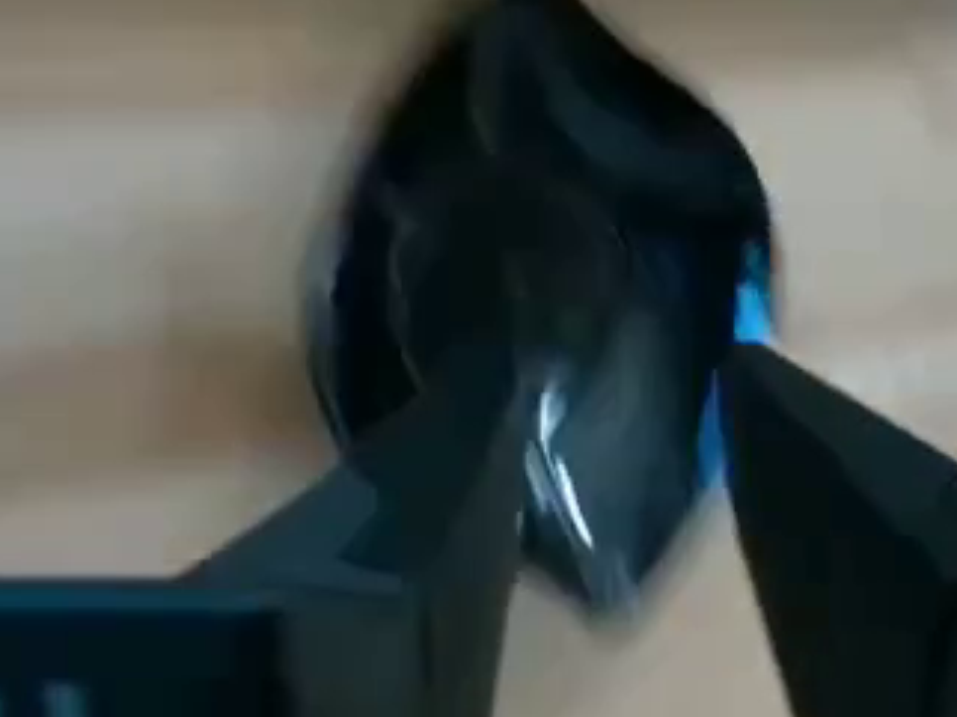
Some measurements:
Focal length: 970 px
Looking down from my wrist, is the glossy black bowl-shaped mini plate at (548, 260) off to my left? Yep.
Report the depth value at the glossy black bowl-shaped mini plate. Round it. Along the camera's viewing axis, the glossy black bowl-shaped mini plate is 14 centimetres out.
